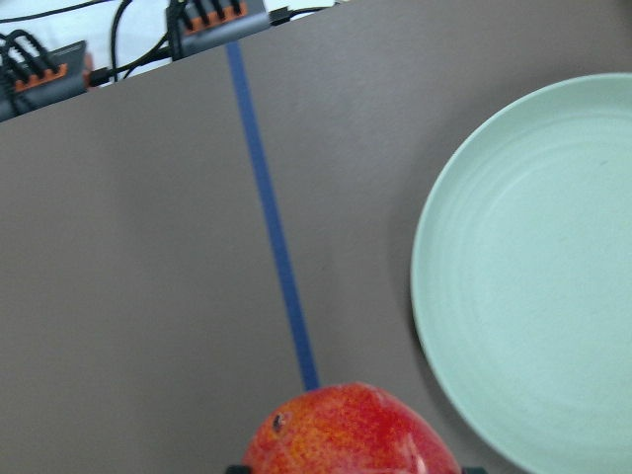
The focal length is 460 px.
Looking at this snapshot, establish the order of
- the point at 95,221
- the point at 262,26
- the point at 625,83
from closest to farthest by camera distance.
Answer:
the point at 625,83 → the point at 95,221 → the point at 262,26

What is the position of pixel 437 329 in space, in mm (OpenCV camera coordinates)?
(73, 57, 274)

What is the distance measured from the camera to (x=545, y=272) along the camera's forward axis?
0.934 ft

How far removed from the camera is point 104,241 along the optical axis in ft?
1.05

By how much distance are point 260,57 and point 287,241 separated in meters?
0.13

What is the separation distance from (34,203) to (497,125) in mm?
321

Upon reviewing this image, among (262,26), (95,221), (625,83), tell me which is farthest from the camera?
(262,26)

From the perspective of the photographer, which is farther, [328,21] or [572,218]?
[328,21]

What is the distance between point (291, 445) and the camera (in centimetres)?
14.0

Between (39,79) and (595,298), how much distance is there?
0.44 meters

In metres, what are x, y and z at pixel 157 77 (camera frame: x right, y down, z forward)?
(-0.115, -0.114, 0.330)

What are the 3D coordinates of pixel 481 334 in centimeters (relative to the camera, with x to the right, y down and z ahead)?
(10.2, 6.1, 28.1)

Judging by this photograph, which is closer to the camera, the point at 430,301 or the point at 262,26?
the point at 430,301

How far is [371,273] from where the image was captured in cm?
29.9

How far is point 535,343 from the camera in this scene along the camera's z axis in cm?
28.0

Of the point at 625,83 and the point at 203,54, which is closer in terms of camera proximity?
the point at 625,83

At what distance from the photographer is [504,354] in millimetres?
280

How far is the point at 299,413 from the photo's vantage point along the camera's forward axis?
14.8cm

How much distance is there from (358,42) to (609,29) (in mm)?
167

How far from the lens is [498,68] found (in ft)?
1.00

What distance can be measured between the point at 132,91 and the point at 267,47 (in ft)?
0.34

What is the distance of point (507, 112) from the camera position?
0.906 ft

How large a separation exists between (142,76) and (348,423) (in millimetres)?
291
